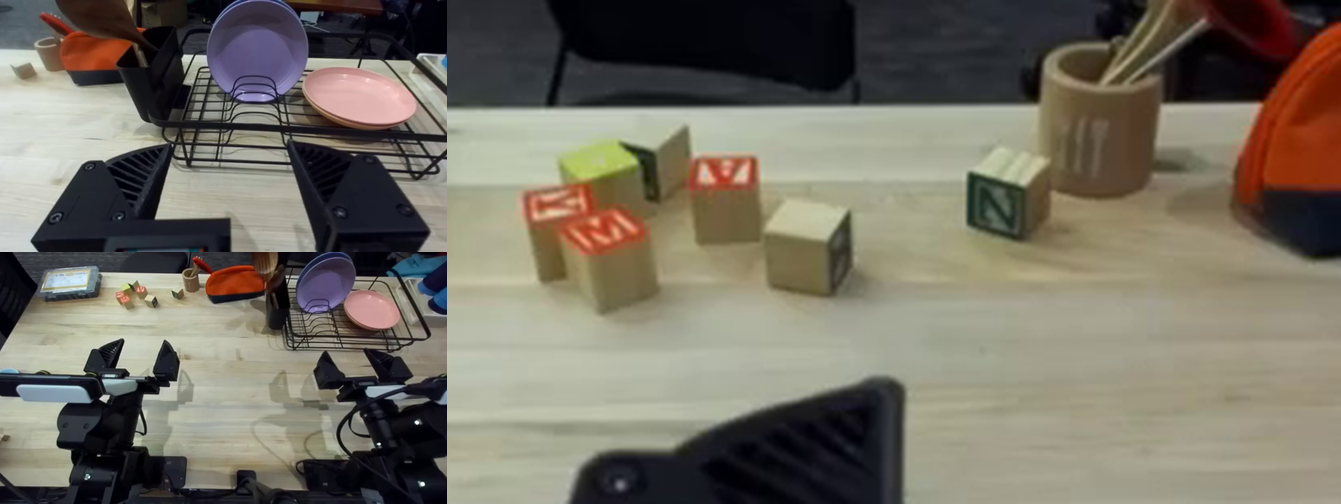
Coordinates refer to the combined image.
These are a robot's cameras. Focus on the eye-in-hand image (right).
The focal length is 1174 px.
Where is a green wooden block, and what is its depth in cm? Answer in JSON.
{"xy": [1006, 198], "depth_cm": 54.2}
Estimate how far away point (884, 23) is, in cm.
304.1
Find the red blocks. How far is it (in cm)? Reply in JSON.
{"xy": [580, 224], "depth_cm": 50.7}
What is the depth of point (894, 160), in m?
0.619
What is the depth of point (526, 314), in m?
0.505
